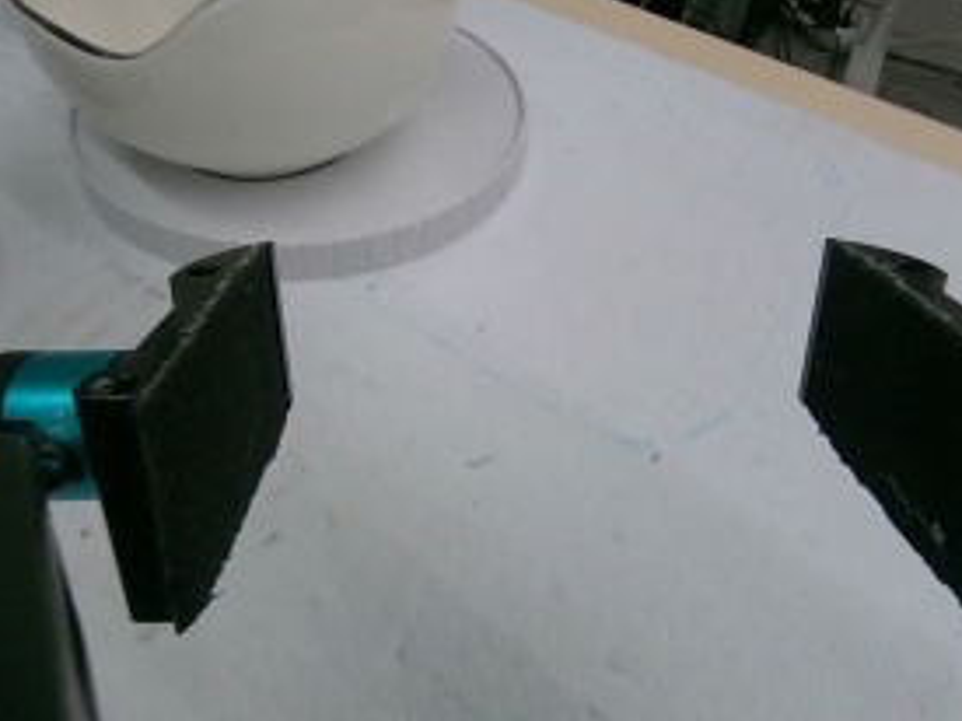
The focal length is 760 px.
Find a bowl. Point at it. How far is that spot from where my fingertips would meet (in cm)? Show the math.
Where the fingertips would meet: at (545, 376), depth ≈ 11.2 cm
Bowl: at (243, 33), depth ≈ 18.9 cm
Forward = object depth − fingertip depth = 18.9 − 11.2 = 7.7 cm
Right of the fingertips ≈ -6.9 cm
Down from the fingertips ≈ -8.1 cm
Straight-line distance = √(forward² + right² + down²) = √(7.7² + (-6.9)² + (-8.1)²) = 13.1 cm
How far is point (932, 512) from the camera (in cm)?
8.3
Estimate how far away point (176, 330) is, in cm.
8.5
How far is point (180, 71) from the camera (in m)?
0.196
